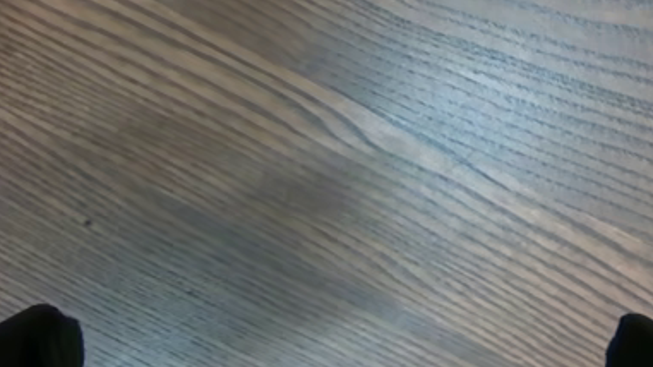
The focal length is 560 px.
Prompt: How far is the surface at column 412, row 55 from me, looking through this camera? Don't use digits.
Response: two hundred thirty-four millimetres

Prompt: Say the depth of the surface at column 11, row 40. Don't use digits.
Response: two hundred thirty millimetres

Prompt: How far does the surface at column 437, row 335 lie from the point of view of this shot? Don't use digits.
Response: two hundred fifty-one millimetres

Prompt: Please report the distance between the lens and the surface at column 413, row 155. Don't use digits.
Response: two hundred forty millimetres

Prompt: Is the camera more than 400 millimetres away from the surface at column 556, row 364?
Response: no

Prompt: How far off is the surface at column 600, row 155 from whoever took this picture? Don't use digits.
Response: two hundred forty-two millimetres

Prompt: Depth reading at the surface at column 177, row 201? Don't use digits.
Response: two hundred forty-one millimetres

Prompt: Give the 3D distance separating the surface at column 600, row 155 and the surface at column 556, row 364. Don't use digits.
Response: ninety-six millimetres

